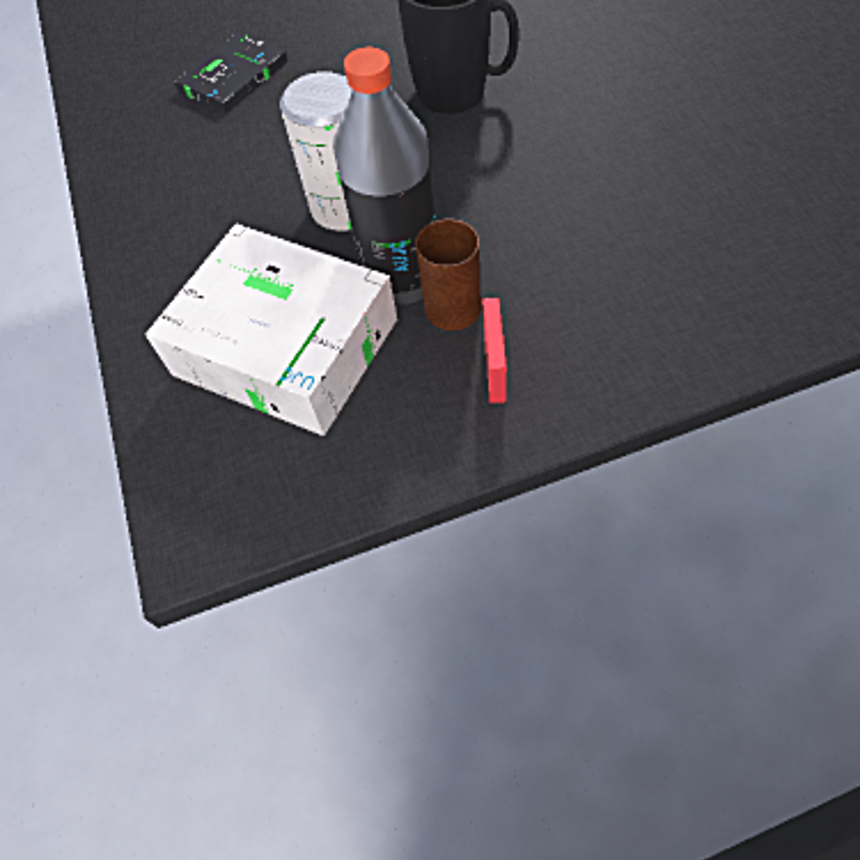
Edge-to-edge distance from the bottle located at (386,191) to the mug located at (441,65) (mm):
175
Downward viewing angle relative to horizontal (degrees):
59
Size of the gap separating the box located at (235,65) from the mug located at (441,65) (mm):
149
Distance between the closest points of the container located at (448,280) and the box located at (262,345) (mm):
25
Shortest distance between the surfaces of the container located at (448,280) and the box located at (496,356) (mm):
17
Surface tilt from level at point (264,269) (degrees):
0
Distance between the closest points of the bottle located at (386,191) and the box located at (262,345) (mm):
13
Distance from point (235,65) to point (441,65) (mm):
243
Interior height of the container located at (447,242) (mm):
76
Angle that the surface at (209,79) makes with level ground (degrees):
0
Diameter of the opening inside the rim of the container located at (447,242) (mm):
47
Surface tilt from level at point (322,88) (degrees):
0
